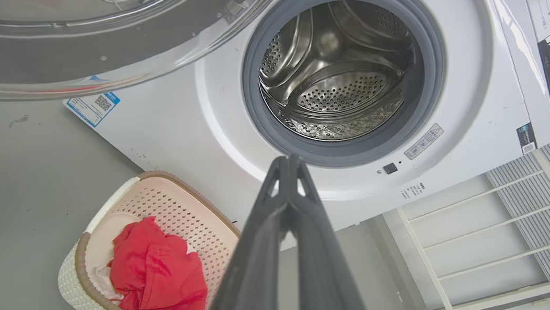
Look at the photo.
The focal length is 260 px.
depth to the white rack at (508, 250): 125.6 cm
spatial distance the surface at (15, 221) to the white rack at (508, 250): 189.7 cm
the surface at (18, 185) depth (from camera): 45.6 cm
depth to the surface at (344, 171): 55.0 cm
